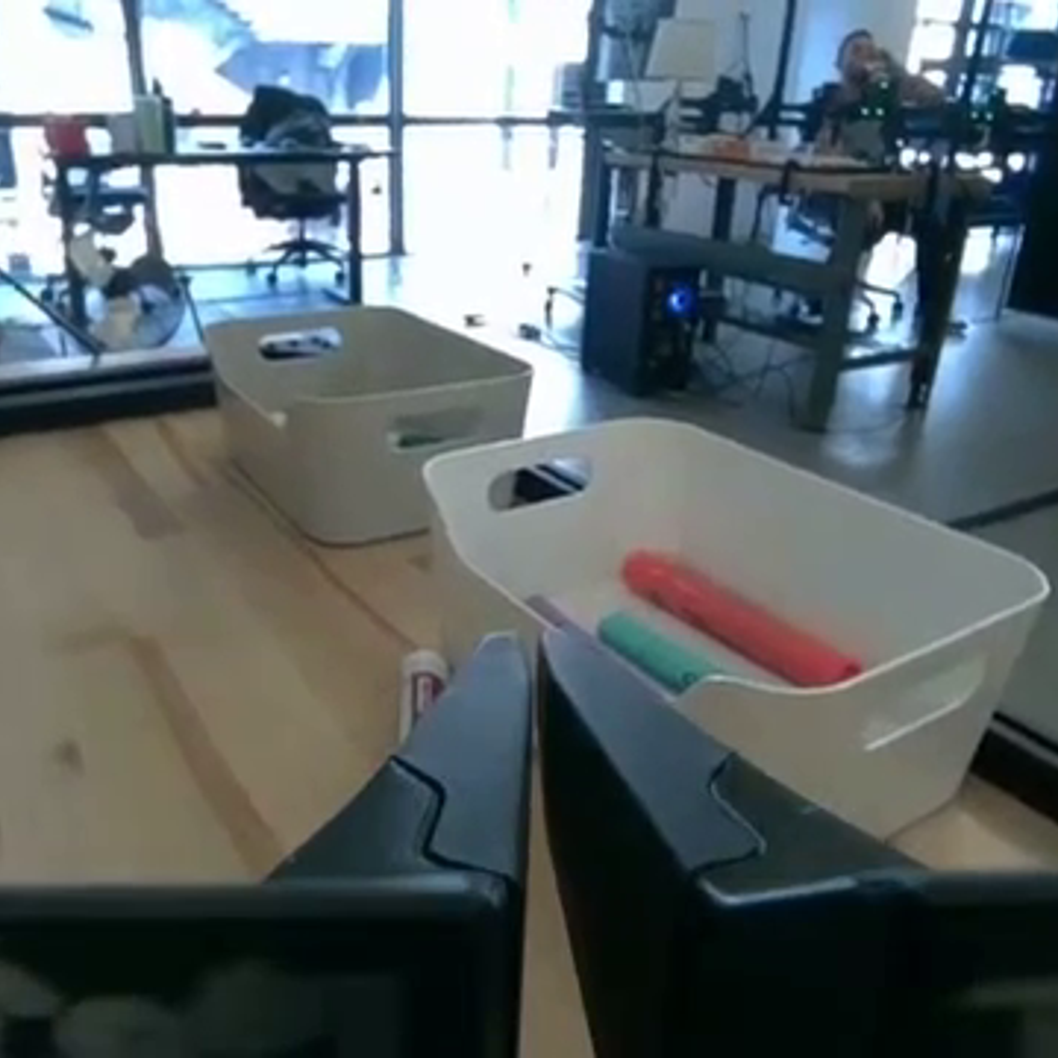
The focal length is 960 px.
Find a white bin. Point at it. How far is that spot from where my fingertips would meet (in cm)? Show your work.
Where the fingertips would meet: at (549, 686), depth ≈ 10.9 cm
White bin: at (894, 586), depth ≈ 35.0 cm
Forward = object depth - fingertip depth = 35.0 - 10.9 = 24.1 cm
Right of the fingertips ≈ 15.0 cm
Down from the fingertips ≈ 0.5 cm
Total distance = sqrt(forward^2 + right^2 + down^2) = sqrt(24.1^2 + 15.0^2 + 0.5^2) = 28.4 cm
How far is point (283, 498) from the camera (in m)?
0.528
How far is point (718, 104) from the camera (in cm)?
366.5
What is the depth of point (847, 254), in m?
3.186
